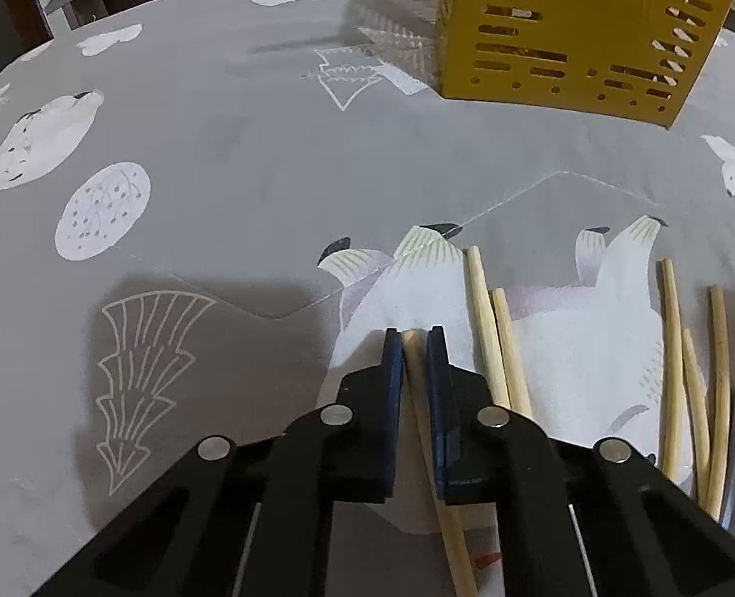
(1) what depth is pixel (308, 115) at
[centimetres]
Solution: About 18 cm from the camera.
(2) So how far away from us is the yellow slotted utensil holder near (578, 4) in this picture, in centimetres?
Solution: Roughly 12 cm from the viewpoint.
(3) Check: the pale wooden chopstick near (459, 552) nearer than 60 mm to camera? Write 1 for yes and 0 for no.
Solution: 0
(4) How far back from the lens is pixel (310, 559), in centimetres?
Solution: 4 cm, roughly.
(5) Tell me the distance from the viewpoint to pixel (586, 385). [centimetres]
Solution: Close to 12 cm.
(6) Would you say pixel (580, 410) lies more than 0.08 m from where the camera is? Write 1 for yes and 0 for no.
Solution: 1
